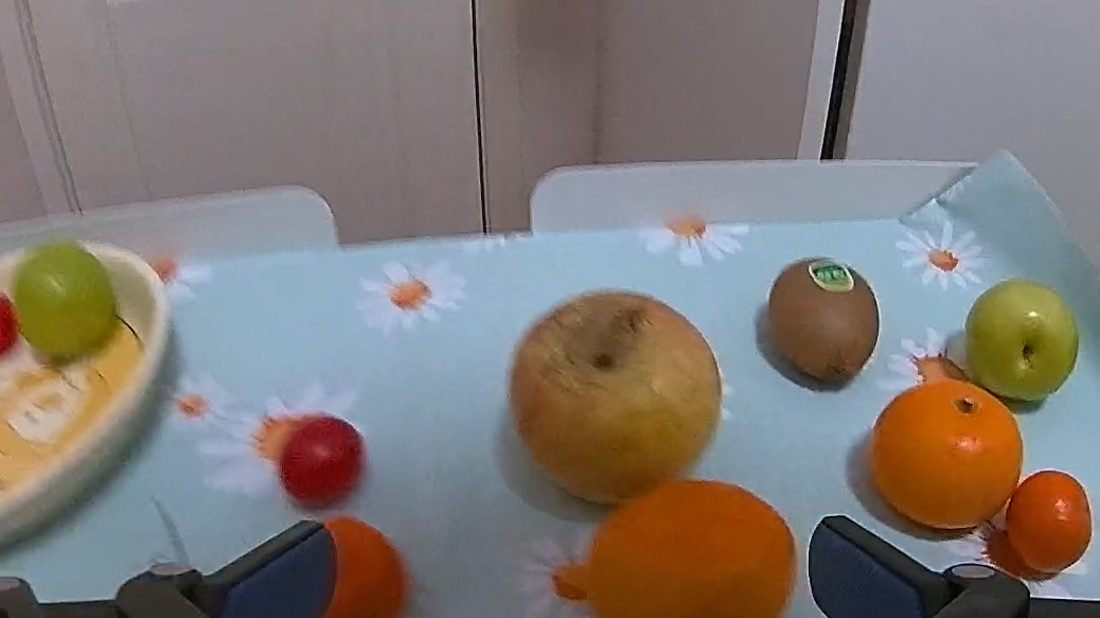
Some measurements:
If a hand at the photo's centre reaches for the kiwi, does it go right or left?
Right
If you push the kiwi toward the centre of the photo, on which side of it are you, right or left?
Right
If the hand sits mid-frame, which side of it, left or right, has more room to spare because of the small tangerine at (369, 581)?
Right
If I poke the green apple at (1023, 339) on its left side, will it slide toward the centre of the photo?
No
Suppose the robot spins its wrist half a turn around the camera's viewing axis. Would the green apple at (1023, 339) then appear right or left of the big yellowish apple at (615, 395)?
Left
